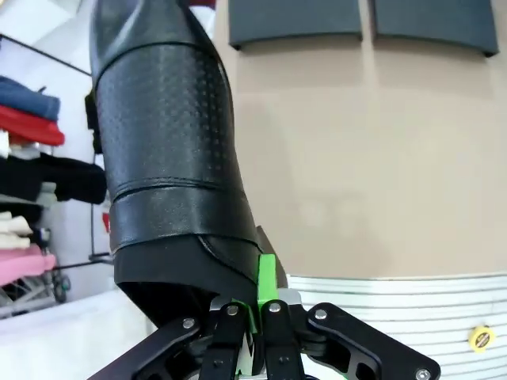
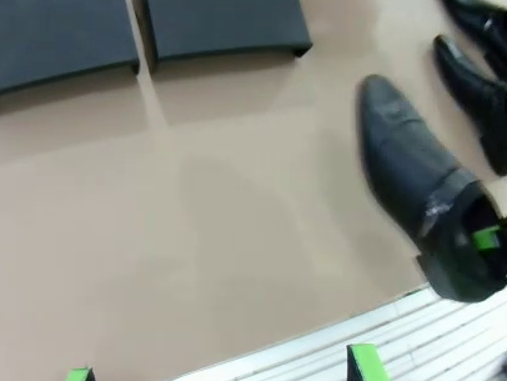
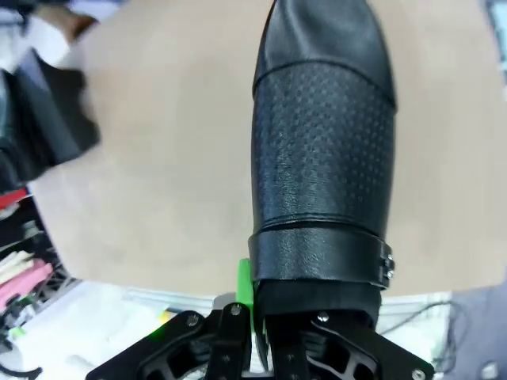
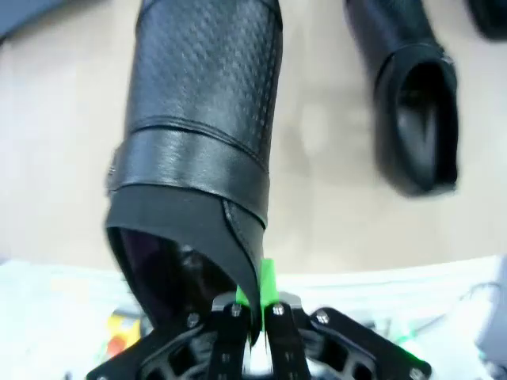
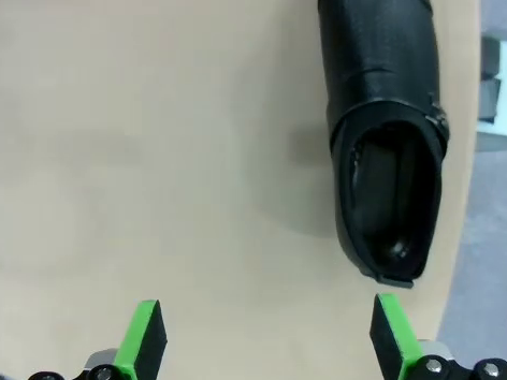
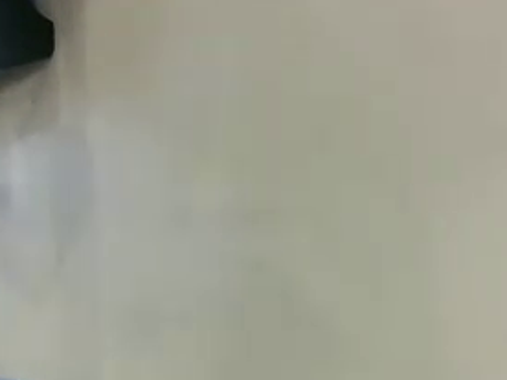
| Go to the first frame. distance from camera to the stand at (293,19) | 38 centimeters. |
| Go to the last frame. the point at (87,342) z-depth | 66 centimeters. |
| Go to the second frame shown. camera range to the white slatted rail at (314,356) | 66 centimeters. |
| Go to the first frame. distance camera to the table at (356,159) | 42 centimeters. |
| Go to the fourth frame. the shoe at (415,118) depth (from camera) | 20 centimeters. |
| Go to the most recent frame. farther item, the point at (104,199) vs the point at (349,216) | The point at (104,199). |
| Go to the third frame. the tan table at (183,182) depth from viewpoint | 48 centimeters. |
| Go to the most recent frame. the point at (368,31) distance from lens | 43 centimeters. |
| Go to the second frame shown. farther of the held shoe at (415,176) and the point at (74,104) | The point at (74,104). |
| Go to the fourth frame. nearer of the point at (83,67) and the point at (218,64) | The point at (218,64). |
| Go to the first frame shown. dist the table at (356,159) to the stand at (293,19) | 24 centimeters. |
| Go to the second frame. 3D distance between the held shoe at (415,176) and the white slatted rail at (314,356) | 34 centimeters. |
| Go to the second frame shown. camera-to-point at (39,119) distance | 54 centimeters. |
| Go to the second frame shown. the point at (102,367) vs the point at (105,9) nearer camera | The point at (102,367). |
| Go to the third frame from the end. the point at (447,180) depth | 19 centimeters. |
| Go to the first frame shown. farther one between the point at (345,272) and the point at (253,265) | The point at (345,272). |
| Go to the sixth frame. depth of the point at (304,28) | 46 centimeters. |
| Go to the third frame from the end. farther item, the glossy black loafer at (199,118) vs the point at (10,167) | The point at (10,167). |
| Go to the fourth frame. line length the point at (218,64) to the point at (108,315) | 66 centimeters. |
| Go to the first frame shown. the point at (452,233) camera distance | 37 centimeters. |
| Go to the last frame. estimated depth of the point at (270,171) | 49 centimeters. |
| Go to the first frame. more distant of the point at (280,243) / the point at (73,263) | The point at (73,263). |
